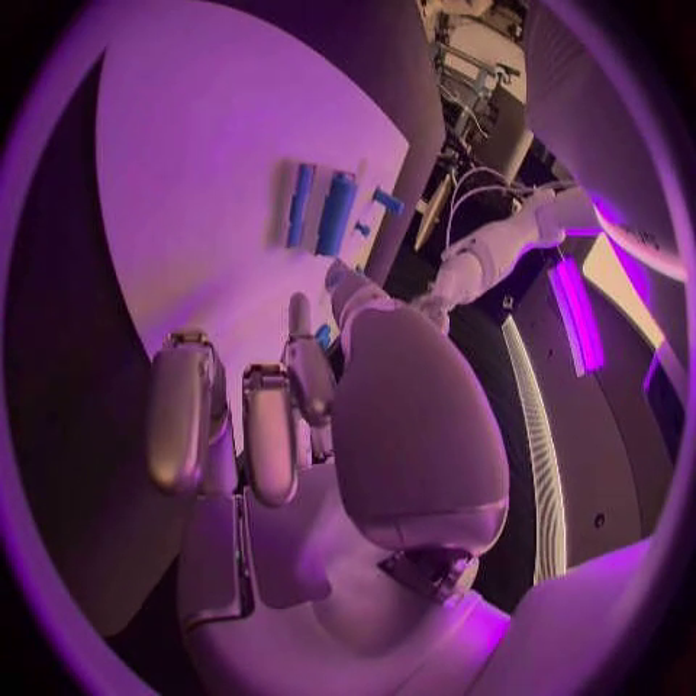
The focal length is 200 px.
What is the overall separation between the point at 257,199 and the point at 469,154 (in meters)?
0.903

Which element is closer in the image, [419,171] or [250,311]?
[250,311]

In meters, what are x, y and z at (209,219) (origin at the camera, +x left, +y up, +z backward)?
(0.076, 0.058, -0.087)

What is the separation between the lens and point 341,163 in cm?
15.7

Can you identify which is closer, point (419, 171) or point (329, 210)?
point (329, 210)

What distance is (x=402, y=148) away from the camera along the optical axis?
9.64 inches

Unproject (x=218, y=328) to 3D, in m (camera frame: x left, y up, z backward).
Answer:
(0.097, 0.011, -0.134)

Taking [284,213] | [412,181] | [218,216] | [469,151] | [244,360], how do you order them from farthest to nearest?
[469,151]
[412,181]
[244,360]
[284,213]
[218,216]

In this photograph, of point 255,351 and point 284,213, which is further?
point 255,351

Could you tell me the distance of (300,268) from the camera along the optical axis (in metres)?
0.199

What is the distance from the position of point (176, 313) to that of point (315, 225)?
0.123m

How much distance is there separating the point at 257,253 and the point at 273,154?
0.195ft

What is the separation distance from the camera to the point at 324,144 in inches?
4.97

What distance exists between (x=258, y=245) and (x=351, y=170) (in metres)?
0.124

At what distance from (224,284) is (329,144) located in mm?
126

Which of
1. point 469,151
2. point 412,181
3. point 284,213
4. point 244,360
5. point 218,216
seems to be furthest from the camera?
point 469,151

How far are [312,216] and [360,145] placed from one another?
0.093m

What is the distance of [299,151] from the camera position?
112 mm

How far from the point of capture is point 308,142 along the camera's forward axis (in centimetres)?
11.3

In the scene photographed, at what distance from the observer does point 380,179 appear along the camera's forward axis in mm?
242

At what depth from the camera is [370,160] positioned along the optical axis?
0.194m

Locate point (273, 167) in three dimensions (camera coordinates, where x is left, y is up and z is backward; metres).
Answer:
(0.046, 0.095, -0.104)

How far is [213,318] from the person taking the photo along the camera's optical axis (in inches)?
4.94
